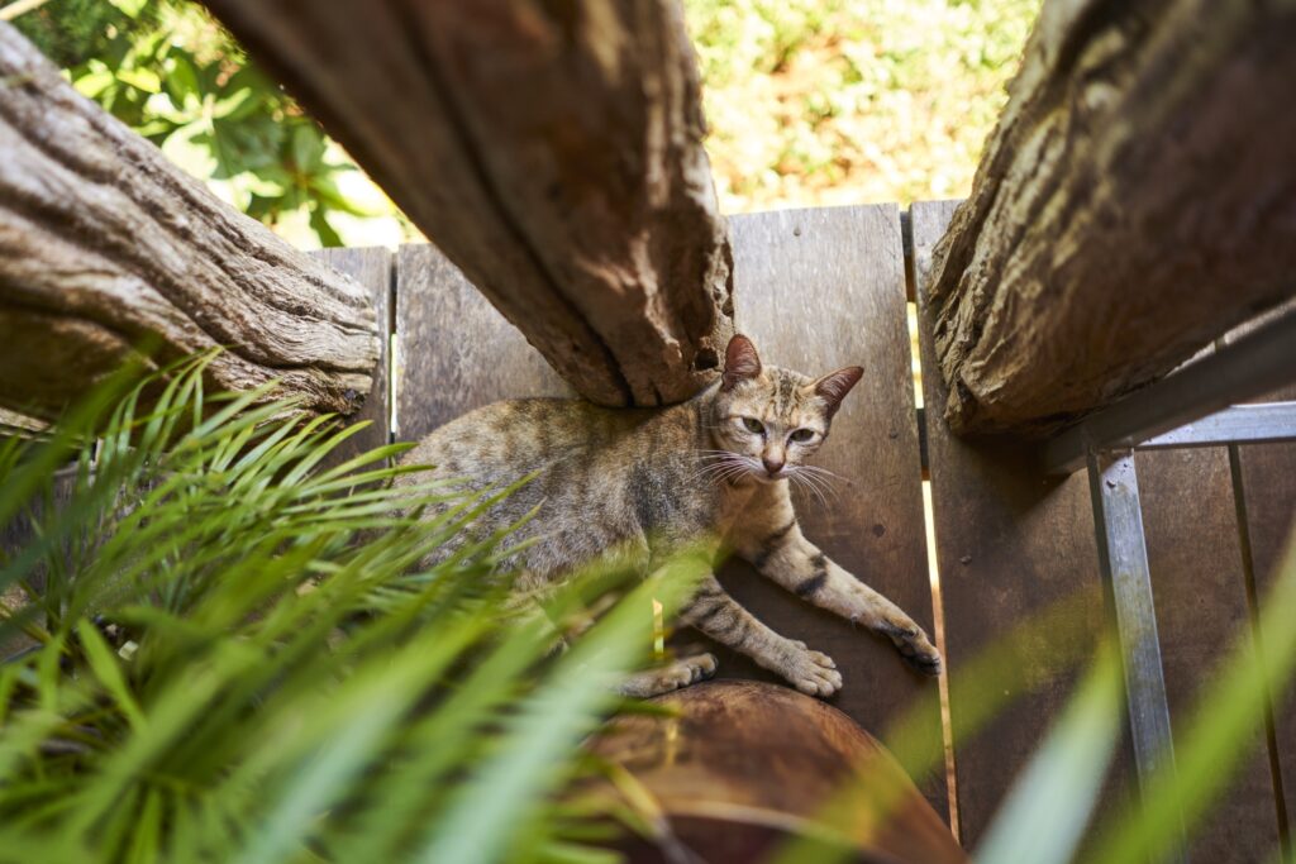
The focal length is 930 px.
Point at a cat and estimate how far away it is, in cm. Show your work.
Position in the image: (679, 502)
Opposite edges: (452, 421), (938, 654)
Apparent span = √((938 - 452)² + (654 - 421)²) = 539 px
True span ≈ 47.0 cm
Distance from the camera = focal length × true span / apparent span = 930 × 47.0 / 539 = 81.1 cm
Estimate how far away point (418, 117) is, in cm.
41.7
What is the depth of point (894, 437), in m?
0.848
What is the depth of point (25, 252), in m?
0.517
